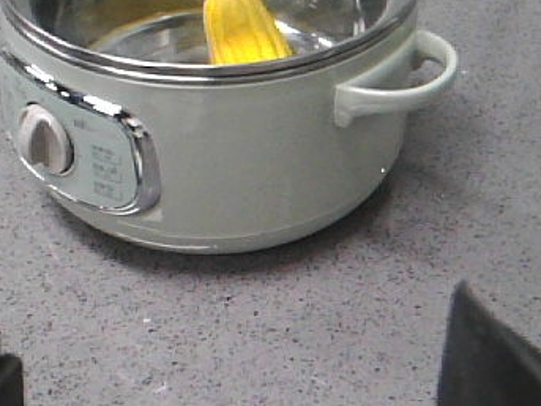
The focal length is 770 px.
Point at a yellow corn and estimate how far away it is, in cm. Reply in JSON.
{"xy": [242, 33], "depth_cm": 46.4}
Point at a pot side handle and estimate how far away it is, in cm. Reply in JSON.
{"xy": [354, 100], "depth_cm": 37.4}
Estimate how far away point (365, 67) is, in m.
0.382
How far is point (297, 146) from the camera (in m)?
0.388
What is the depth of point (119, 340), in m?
0.412
